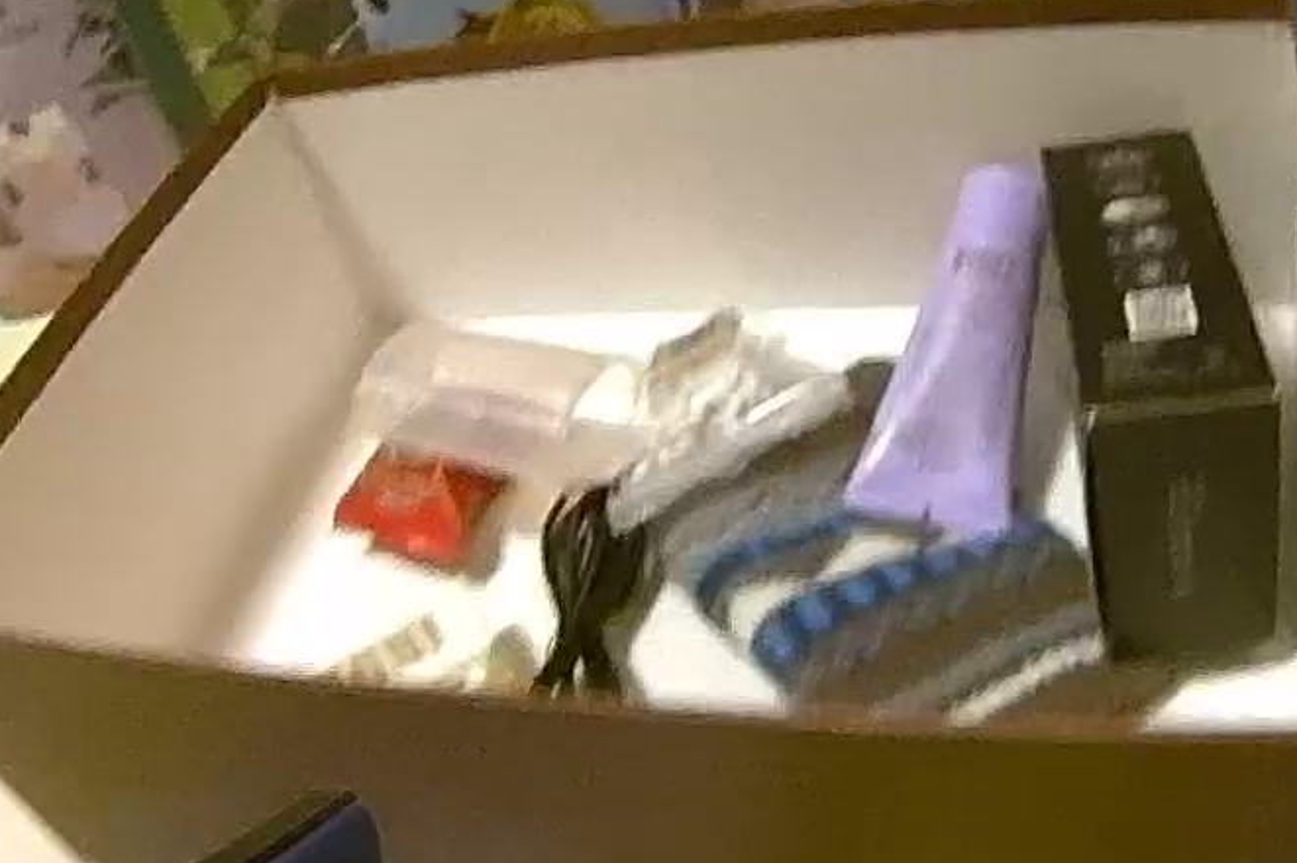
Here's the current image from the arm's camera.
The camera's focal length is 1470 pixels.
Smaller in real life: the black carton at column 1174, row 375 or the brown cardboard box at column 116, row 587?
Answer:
black carton
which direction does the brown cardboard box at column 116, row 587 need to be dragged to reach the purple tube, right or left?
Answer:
right
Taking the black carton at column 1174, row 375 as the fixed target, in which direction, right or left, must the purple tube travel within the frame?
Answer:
right
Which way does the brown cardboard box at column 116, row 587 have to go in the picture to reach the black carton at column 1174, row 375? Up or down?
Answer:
up
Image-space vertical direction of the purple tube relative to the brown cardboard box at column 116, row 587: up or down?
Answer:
up
